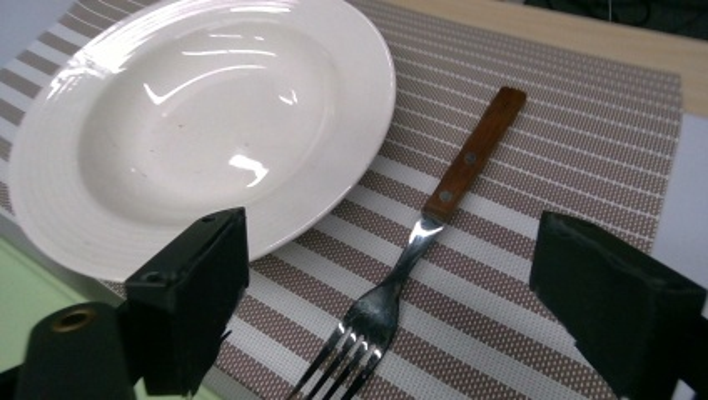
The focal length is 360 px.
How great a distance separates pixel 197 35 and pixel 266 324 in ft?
0.645

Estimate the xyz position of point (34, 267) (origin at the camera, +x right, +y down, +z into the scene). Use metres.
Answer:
(-0.163, 0.035, 0.184)

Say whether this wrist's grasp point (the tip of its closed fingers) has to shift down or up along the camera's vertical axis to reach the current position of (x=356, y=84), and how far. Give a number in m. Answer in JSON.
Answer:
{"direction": "up", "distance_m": 0.070}

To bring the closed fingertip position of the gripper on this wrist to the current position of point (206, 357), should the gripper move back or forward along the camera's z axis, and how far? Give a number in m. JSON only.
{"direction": "back", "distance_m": 0.037}

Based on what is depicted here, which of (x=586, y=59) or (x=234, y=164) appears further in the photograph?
(x=586, y=59)

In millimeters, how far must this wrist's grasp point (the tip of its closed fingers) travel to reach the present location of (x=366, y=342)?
74

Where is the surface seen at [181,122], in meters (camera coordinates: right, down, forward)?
(-0.110, -0.049, 0.230)

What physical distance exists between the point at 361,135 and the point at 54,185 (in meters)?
0.161

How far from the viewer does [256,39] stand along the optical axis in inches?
9.47

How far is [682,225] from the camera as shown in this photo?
6.73 inches

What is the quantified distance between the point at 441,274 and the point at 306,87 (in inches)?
5.39

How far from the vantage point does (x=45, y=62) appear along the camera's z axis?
289 millimetres

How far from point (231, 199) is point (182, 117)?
0.077 meters

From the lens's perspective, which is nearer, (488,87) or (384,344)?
(384,344)

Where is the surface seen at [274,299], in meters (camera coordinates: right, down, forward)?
(-0.038, 0.048, 0.175)

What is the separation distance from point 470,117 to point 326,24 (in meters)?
0.104

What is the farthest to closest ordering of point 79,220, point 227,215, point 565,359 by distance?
point 79,220 → point 565,359 → point 227,215

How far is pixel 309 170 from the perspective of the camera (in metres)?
0.178

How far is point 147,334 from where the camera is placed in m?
0.064

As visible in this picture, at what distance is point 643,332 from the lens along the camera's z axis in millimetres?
62

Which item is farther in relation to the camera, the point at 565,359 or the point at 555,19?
the point at 555,19

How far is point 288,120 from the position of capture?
0.220m

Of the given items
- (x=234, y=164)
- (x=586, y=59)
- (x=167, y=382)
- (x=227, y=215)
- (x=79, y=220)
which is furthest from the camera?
(x=586, y=59)

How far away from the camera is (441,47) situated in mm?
250

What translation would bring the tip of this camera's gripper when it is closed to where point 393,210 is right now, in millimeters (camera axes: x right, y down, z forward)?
(12, -1, 79)

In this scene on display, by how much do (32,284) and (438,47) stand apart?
27.9 centimetres

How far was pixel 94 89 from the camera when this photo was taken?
0.732ft
